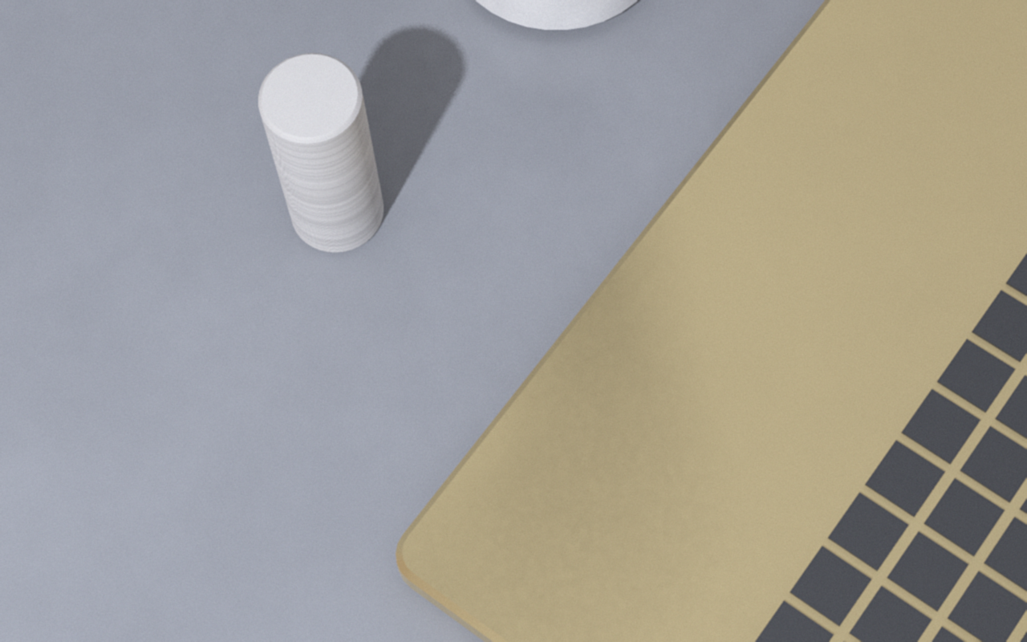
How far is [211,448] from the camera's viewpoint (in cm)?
54.1

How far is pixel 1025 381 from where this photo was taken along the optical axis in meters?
0.529

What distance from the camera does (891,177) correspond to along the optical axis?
557 millimetres

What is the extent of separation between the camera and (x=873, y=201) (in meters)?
0.554

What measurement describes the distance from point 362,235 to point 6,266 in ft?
0.357

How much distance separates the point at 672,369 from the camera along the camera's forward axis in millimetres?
534

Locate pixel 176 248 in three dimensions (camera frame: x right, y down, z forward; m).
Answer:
(-0.102, -0.022, 0.567)

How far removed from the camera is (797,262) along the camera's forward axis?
1.794 ft

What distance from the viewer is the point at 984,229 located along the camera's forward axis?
0.550 meters

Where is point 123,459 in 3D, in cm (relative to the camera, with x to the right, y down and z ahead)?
(-11.3, 4.0, 54.0)

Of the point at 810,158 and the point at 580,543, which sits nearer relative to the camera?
the point at 580,543

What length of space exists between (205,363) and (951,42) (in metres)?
0.247

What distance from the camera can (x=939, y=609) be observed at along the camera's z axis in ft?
1.656

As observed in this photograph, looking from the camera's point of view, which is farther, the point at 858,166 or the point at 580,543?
the point at 858,166

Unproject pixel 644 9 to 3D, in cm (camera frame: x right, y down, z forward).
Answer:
(4.2, -10.0, 59.7)

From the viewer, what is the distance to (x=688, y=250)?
1.802 feet

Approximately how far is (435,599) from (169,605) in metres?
0.076

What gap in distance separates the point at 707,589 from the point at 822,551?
0.109 ft

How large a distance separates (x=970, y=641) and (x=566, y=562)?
0.361ft

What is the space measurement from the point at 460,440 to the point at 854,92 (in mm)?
161
